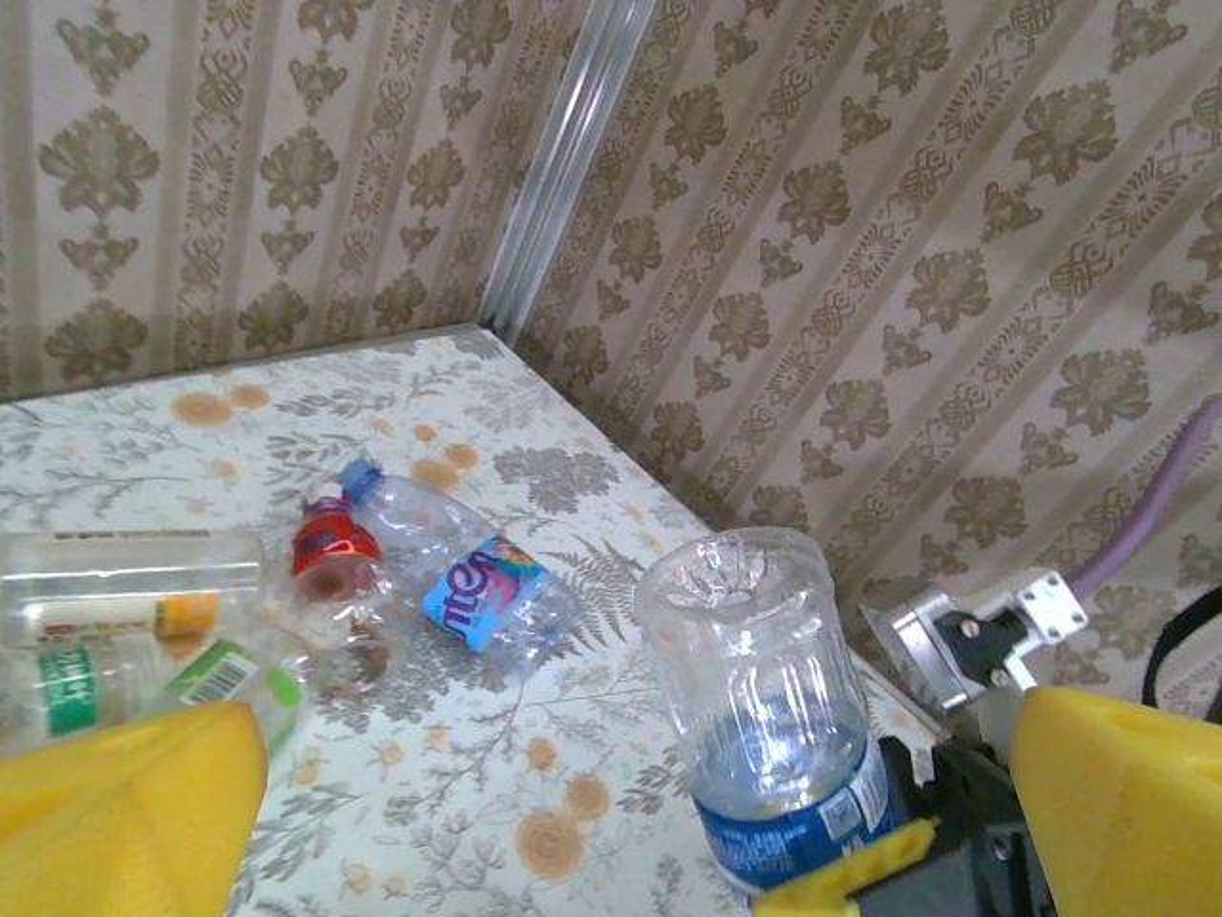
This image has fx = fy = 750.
how far away is the bottle at <736, 610> from the damask wallpaper at <884, 281>
Report lengths in inches.

19.8 in

Find the true width of the bottle at <736, 610>. Report lengths in inches.

2.3 in

How far does the camera sit from the damask wallpaper at <884, 281> in inches?

25.3 in

What would a ruler say the bottle at <736, 610> is, lengthwise in inches?

4.2 in

